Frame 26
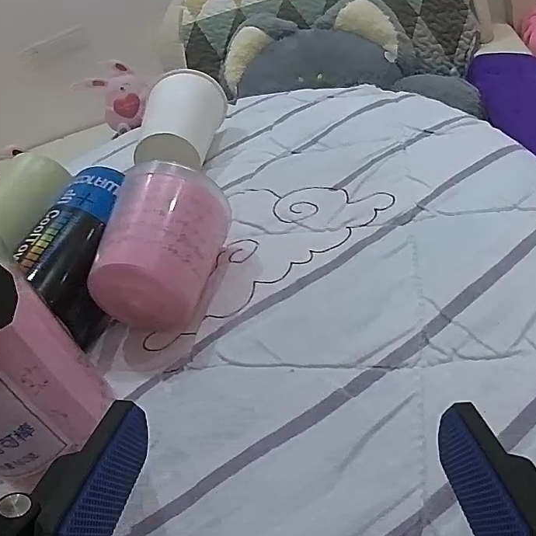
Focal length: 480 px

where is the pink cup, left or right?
left
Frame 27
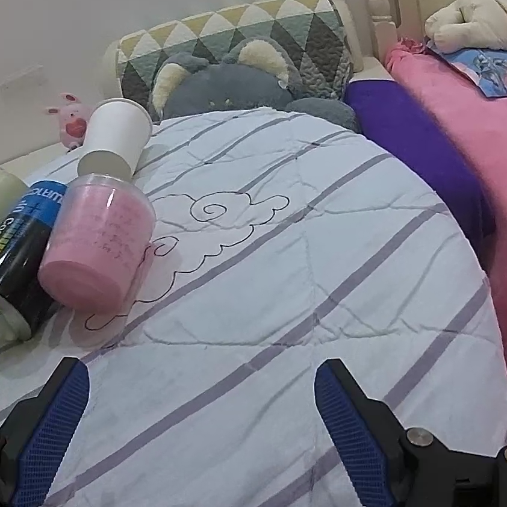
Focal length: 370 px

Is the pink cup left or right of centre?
left
